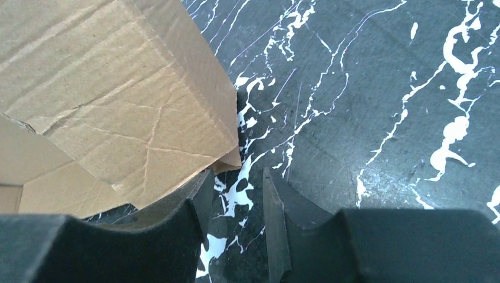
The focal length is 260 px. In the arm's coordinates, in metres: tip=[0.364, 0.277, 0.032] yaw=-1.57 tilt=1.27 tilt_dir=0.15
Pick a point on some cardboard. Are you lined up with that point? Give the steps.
Cardboard: pixel (118, 121)
Where the gripper would land if lowered vertically: (246, 179)
Gap right in the picture ≈ -0.029 m
Gap up in the picture ≈ 0.014 m
Picture right, in the arm's axes = (cos(yaw), sin(yaw)) = (cos(-1.57), sin(-1.57)) = (0.001, -1.000)
Picture up, in the arm's axes = (-sin(yaw), cos(yaw)) = (1.000, 0.001)
Move = gap right × picture right + gap up × picture up = -0.029 × (0.001, -1.000) + 0.014 × (1.000, 0.001) = (0.014, 0.029) m
Goal = tip + move = (0.364, 0.277) + (0.014, 0.029) = (0.378, 0.306) m
Distance to move = √(0.014² + 0.029²) = 0.032 m
Lined up (within 0.02 m)? 0.032 ≥ 0.02, so no
